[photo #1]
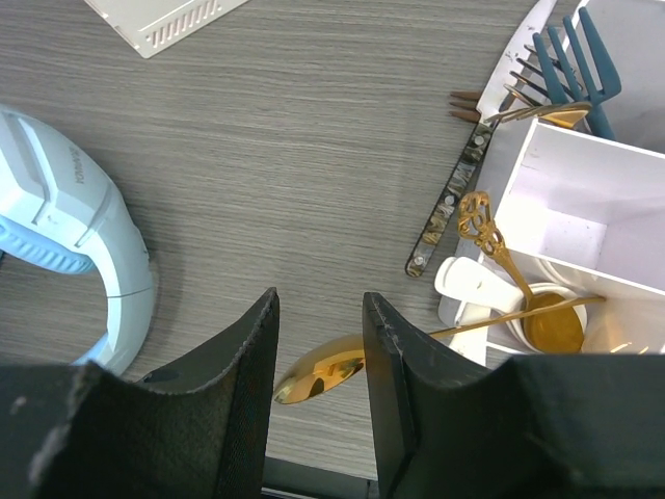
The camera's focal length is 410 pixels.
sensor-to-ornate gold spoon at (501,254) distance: 18.7 cm
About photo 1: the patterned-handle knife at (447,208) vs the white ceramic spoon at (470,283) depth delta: 9.4 cm
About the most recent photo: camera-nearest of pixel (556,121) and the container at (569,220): pixel (556,121)
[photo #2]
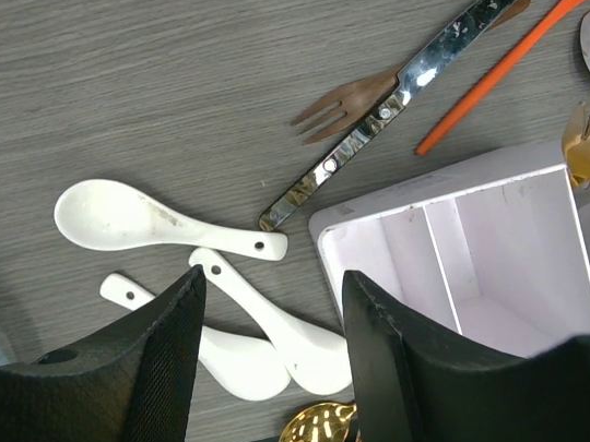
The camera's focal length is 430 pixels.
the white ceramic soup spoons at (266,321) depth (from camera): 27.4 cm
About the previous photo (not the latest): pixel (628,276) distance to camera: 23.1 cm
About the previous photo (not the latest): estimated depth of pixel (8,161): 22.4 cm
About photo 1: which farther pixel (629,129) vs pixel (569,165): pixel (629,129)
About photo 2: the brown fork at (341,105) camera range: 26.5 cm
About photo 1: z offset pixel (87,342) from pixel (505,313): 8.7 cm
